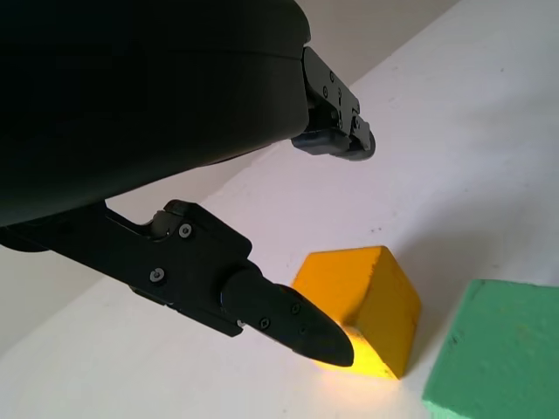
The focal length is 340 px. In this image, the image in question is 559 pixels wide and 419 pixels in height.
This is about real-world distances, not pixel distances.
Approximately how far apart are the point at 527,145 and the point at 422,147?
0.078m

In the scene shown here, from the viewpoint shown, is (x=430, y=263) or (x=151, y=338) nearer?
(x=430, y=263)

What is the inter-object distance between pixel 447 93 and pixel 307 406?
30.1cm

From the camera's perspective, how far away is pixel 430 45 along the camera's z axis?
0.425m

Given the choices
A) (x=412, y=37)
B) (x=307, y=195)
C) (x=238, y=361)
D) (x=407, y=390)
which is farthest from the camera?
(x=412, y=37)

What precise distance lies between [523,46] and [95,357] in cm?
53.9

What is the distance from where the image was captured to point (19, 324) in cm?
58.1

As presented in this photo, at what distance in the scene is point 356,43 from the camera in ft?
1.651

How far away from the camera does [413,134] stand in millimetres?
317

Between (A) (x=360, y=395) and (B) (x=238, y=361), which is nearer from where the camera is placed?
(A) (x=360, y=395)

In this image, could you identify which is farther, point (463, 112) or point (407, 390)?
point (463, 112)

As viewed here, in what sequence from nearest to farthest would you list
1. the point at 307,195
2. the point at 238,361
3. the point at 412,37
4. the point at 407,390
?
the point at 407,390
the point at 238,361
the point at 307,195
the point at 412,37

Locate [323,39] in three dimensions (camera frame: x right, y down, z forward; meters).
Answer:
(0.063, -0.239, 0.488)

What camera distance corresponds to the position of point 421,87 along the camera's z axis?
367 mm

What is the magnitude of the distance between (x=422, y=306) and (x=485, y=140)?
14.7 cm

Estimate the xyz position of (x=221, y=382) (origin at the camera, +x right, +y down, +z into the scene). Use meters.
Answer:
(-0.042, 0.127, 0.245)

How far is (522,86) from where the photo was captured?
0.901ft

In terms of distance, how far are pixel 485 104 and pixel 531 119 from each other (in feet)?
0.157

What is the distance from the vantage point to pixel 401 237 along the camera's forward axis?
0.241 m

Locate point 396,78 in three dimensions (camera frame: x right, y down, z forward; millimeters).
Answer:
(144, -157, 417)

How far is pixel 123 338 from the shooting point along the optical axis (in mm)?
376

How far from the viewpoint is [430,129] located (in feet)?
1.010

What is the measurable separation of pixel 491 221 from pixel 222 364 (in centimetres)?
21.1
